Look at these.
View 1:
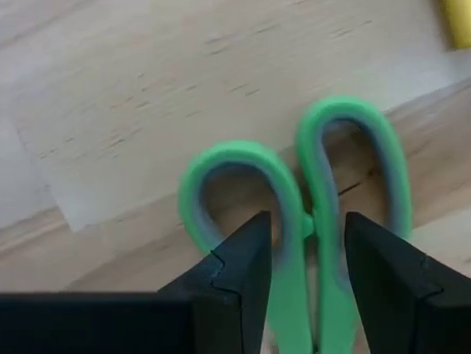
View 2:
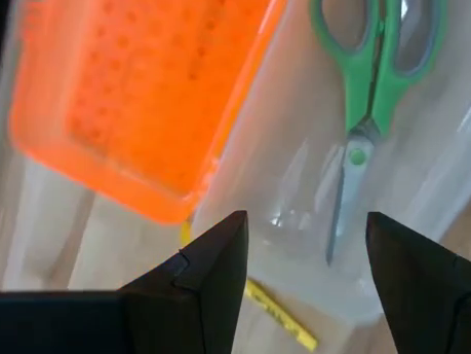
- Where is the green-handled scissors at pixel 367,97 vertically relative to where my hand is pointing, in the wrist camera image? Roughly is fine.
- 0.03 m up.
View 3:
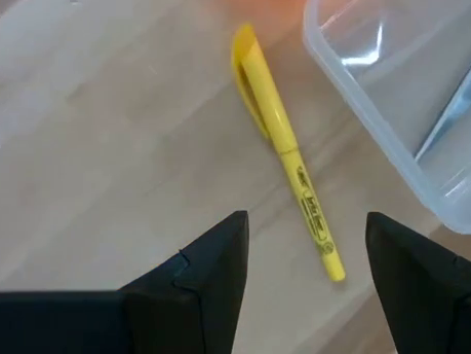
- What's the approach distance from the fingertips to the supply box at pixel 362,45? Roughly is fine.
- About 0.08 m.
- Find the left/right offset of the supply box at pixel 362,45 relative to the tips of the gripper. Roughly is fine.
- 0.03 m to the right.
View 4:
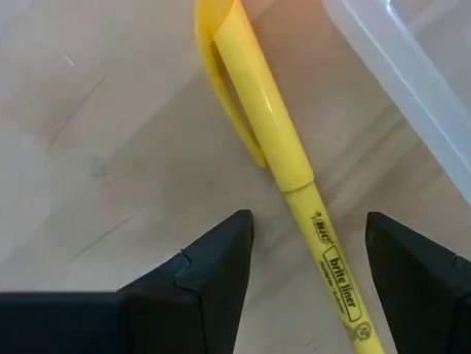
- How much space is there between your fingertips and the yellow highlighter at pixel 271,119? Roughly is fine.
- About 0.04 m.
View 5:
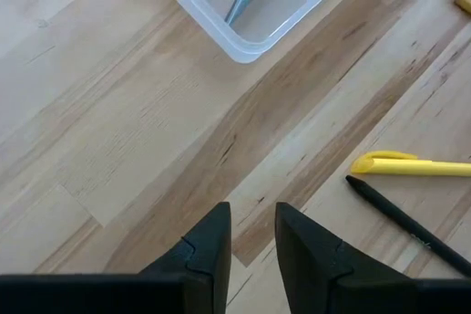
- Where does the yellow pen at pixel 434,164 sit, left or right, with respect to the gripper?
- Right.
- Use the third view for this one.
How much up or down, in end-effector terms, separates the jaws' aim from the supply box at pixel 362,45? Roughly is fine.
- 0.06 m up.
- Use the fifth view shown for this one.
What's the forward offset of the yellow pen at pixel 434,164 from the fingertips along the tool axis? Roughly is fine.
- About 0.11 m.
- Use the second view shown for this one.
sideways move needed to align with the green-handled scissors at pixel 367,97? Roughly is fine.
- 0.04 m to the right.
